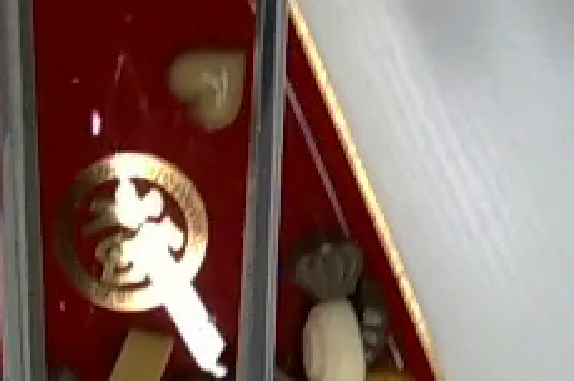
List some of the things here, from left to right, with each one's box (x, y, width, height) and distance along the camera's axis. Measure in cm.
- chocolate candy: [168, 50, 78, 80], 33.7 cm
- chocolate candy: [293, 238, 70, 63], 34.8 cm
- chocolate candy: [356, 278, 35, 88], 35.2 cm

